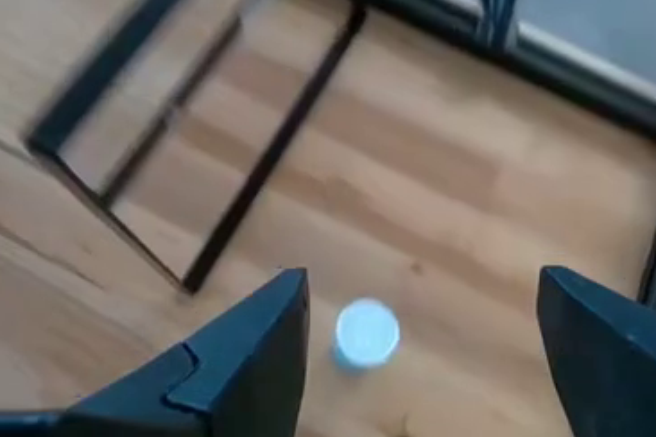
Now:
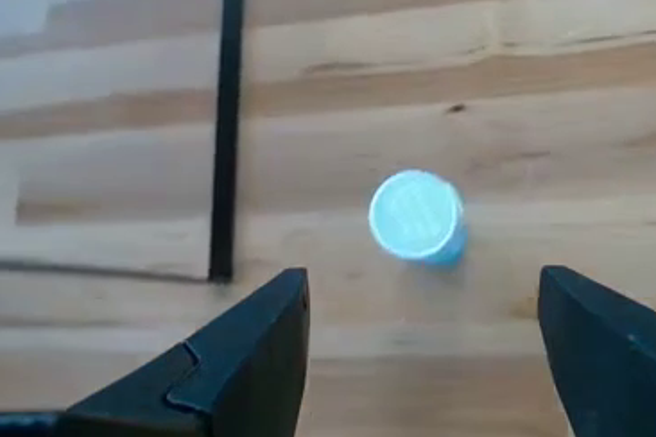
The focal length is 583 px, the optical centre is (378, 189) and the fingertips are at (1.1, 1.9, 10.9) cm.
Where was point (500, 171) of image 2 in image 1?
[421, 325]
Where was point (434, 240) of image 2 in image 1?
[372, 356]
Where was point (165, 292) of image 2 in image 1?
[141, 275]
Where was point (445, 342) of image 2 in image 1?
[324, 425]
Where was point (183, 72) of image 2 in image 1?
[245, 127]
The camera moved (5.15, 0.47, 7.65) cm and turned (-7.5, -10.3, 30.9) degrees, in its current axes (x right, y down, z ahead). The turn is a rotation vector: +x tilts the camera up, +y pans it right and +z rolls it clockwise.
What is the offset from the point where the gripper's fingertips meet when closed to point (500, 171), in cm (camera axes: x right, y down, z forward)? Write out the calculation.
Match in image 1: (421, 325)
Lens distortion: small
Corrected for the turn = (421, 325) rotated by (7.5, 10.3, -30.9) degrees = (568, 184)
Parallax in x = 568 - 500 = 68 px
Pixels from centre = 568 - 378 = 190 px
Depth = (focal length * move right - pixels from centre * move ahead) / parallax = (583 * 5.15 - 190 * 7.65) / 68 = (3002.45 - 1453.5) / 68 = 1548.95 / 68 = 22.8 cm
Right of the camera = (x - centre x) * depth / focal length = (500 - 378) * 22.8 / 583 = 4.8 cm
Down from the camera = (y - centre y) * depth / focal length = (171 - 189) * 22.8 / 583 = -0.7 cm
Offset = (right, down, depth) - fingertips = (4.8, -0.7, 22.8) - (1.1, 1.9, 10.9) = (3.7, -2.6, 11.9) cm
Would the fingertips close on that exact spot? no
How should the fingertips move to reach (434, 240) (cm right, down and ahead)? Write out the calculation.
Match in image 1: (372, 356)
Lens distortion: small
Corrected for the turn = (372, 356) rotated by (7.5, 10.3, -30.9) degrees = (539, 234)
Parallax in x = 539 - 434 = 105 px
Pixels from centre = 539 - 378 = 161 px
Depth = (focal length * move right - pixels from centre * move ahead) / parallax = (583 * 5.15 - 161 * 7.65) / 105 = (3002.45 - 1231.65) / 105 = 1770.8 / 105 = 16.9 cm
Right of the camera = (x - centre x) * depth / focal length = (434 - 378) * 16.9 / 583 = 1.6 cm
Down from the camera = (y - centre y) * depth / focal length = (240 - 189) * 16.9 / 583 = 1.5 cm
Offset = (right, down, depth) - fingertips = (1.6, 1.5, 16.9) - (1.1, 1.9, 10.9) = (0.5, -0.4, 6.0) cm
Would the fingertips close on that exact spot? no
